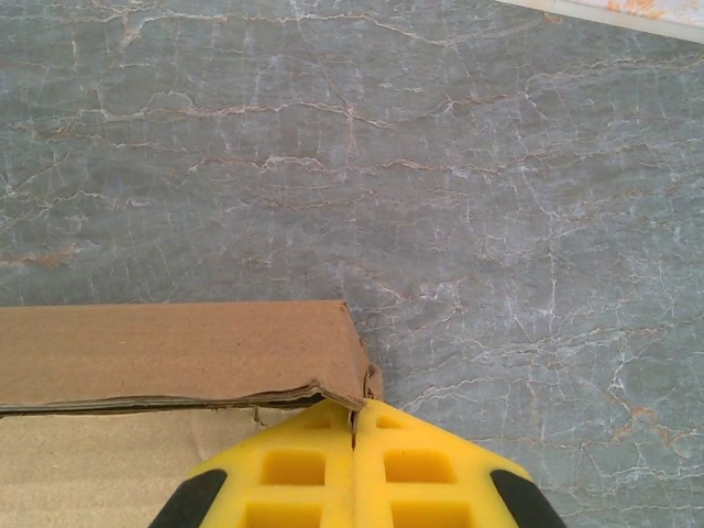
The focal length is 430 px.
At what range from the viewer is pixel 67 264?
0.914ft

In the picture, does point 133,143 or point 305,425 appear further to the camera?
point 133,143

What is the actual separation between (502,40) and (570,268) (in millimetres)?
167

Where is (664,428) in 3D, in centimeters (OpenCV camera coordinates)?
(19.2, 10.5, 26.5)

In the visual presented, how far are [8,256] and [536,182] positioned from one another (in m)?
0.352

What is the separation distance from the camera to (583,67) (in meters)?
0.299

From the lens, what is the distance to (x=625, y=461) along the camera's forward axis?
263mm

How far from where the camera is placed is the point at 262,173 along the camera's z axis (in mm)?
287

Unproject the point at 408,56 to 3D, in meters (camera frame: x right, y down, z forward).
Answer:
(0.037, -0.143, 0.299)

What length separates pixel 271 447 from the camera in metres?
0.073

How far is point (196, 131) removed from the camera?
291 mm

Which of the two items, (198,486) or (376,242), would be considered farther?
(376,242)

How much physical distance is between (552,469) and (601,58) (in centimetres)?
27.8

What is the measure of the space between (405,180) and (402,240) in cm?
4.0

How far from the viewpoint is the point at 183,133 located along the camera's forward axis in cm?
29.1

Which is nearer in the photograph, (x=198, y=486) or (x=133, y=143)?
(x=198, y=486)

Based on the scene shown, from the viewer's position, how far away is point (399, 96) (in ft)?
0.968
